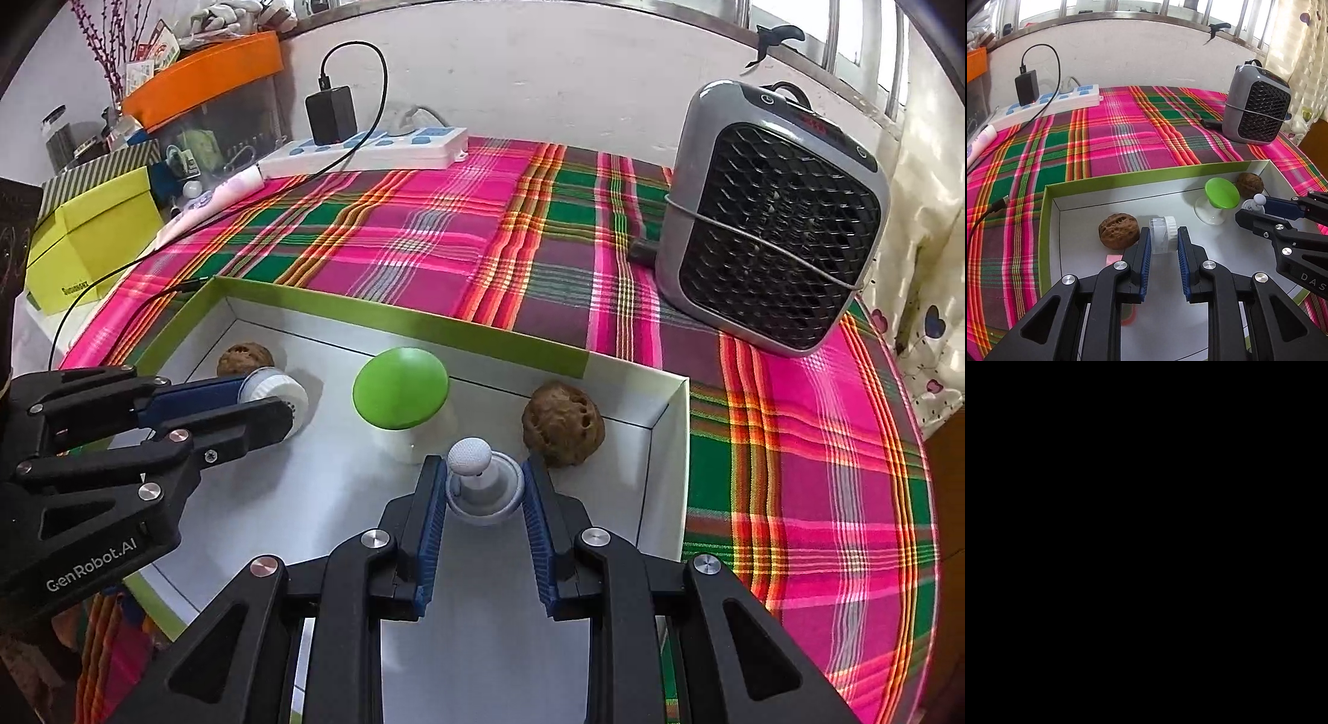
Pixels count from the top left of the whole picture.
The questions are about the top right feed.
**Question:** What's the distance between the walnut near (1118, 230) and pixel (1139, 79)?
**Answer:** Approx. 47.1 cm

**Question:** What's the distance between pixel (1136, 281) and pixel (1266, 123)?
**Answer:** Approx. 27.8 cm

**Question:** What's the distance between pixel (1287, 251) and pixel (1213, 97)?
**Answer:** Approx. 44.8 cm

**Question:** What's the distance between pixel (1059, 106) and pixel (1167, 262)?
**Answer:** Approx. 31.0 cm

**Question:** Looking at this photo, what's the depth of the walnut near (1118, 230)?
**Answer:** Approx. 11.3 cm

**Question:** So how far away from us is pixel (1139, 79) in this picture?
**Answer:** Approx. 44.3 cm

